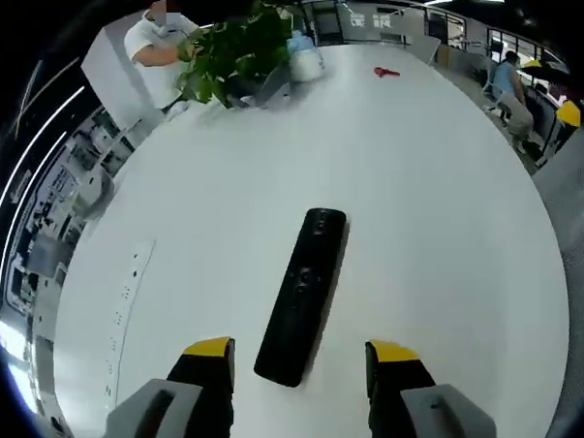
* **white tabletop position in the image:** x=446, y=233
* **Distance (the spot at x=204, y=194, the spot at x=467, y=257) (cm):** 32.6
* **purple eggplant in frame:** no
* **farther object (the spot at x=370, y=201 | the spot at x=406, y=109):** spot at x=406, y=109
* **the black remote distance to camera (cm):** 14.9
